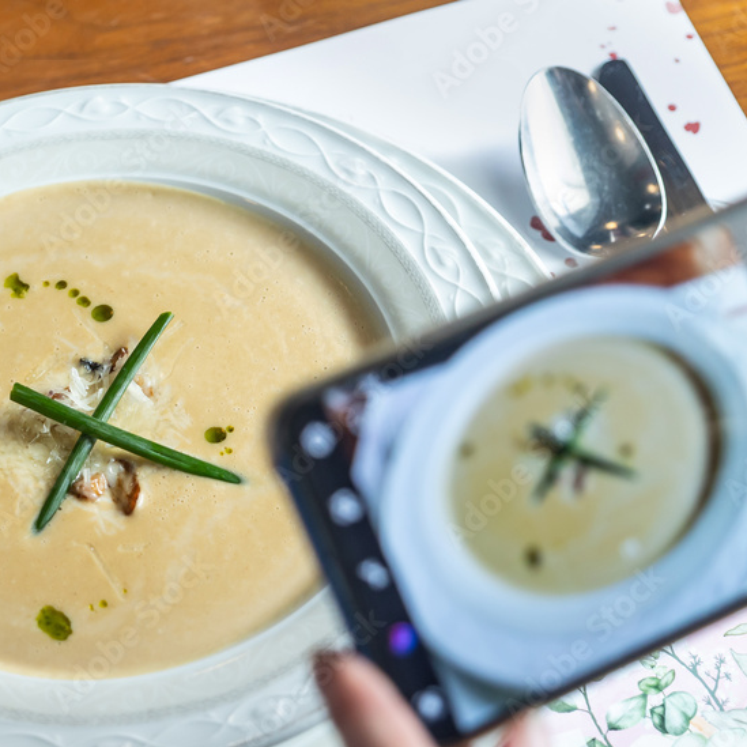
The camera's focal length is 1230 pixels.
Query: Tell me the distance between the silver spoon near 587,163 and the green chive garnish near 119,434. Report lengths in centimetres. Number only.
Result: 16.9
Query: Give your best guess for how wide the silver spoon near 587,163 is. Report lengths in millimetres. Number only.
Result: 39
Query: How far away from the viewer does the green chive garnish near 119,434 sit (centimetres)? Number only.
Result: 35.5
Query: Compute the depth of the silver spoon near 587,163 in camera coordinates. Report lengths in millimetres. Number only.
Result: 382
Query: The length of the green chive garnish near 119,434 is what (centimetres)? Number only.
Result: 7.1
